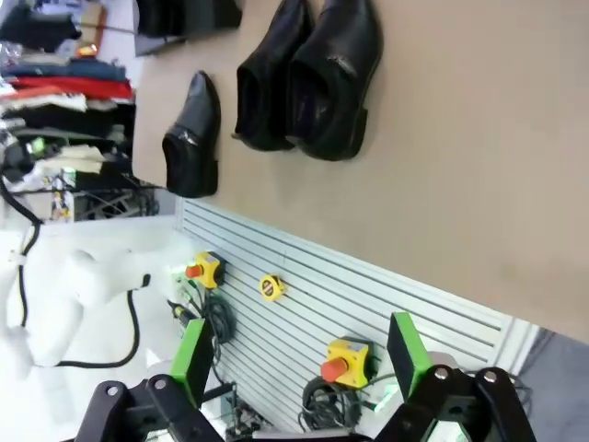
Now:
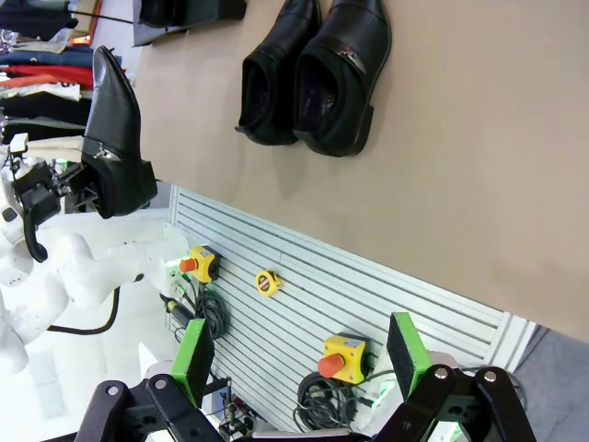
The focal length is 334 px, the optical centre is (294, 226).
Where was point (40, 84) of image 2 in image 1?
[46, 95]
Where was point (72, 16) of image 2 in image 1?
[76, 27]
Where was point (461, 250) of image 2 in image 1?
[458, 252]
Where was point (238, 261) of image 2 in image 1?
[243, 266]
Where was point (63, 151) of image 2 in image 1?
[71, 161]
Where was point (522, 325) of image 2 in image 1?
[525, 328]
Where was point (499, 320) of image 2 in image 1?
[502, 323]
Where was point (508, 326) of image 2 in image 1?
[511, 329]
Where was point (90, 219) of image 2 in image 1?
[98, 226]
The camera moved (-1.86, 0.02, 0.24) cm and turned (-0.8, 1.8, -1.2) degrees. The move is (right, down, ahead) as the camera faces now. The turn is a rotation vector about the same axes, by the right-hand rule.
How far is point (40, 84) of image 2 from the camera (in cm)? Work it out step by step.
Match in image 1: (46, 95)
Lens distortion: too large to triangulate
Estimated depth: about 125.0 cm
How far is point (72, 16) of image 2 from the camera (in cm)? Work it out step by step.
Match in image 1: (76, 27)
Lens distortion: too large to triangulate
Estimated depth: about 134.3 cm
